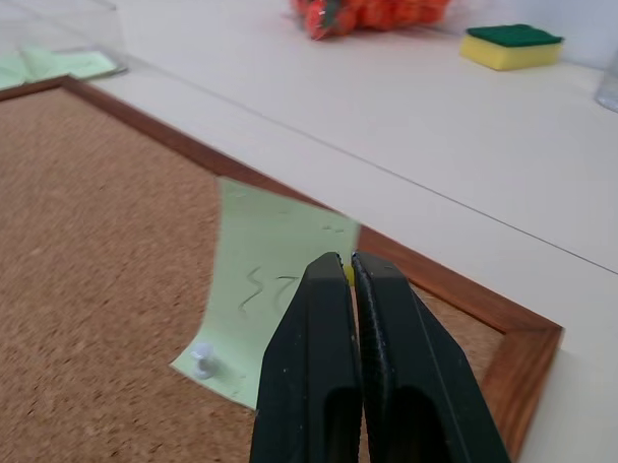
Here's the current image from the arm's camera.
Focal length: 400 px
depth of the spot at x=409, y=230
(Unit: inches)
9.0
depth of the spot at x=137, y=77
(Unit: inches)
14.5
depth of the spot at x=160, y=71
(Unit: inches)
15.1
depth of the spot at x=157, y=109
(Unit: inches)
12.6
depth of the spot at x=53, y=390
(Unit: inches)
5.0
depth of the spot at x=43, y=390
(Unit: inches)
5.0
